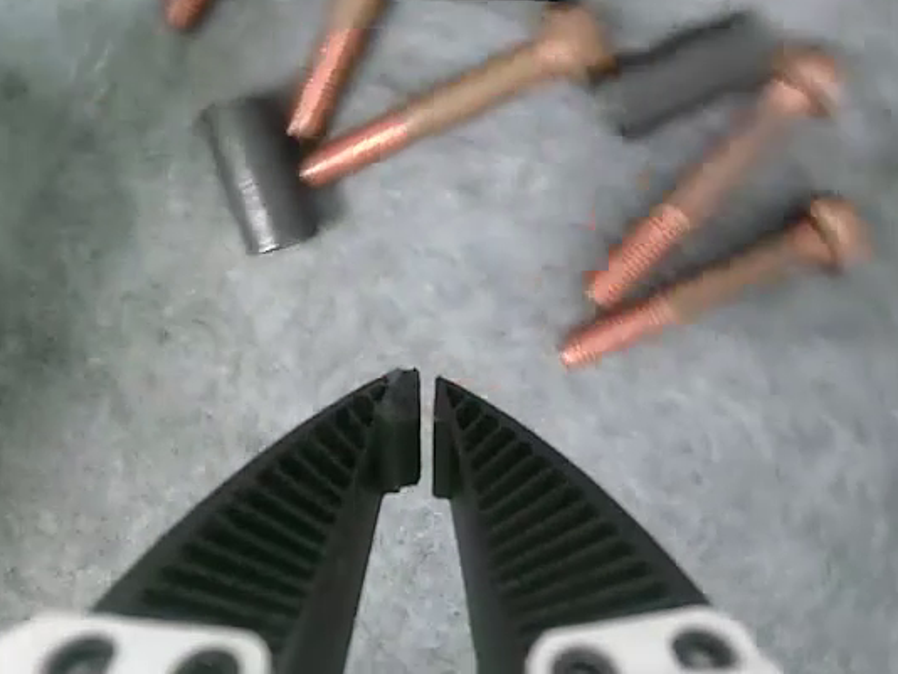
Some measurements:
- How far back from the lens is the bolt in centimetres? Don't use digits.
- Seventeen centimetres
- Wider than 0.7 centimetres? I mean the sleeve.
- Yes
- length the sleeve please
Use centimetres. Don't use digits.
- Three centimetres
- How much distance lies between the bolt seen at x=446, y=105 and the sleeve seen at x=258, y=175, point to point in centimetres? Don't use digits.
- Five centimetres
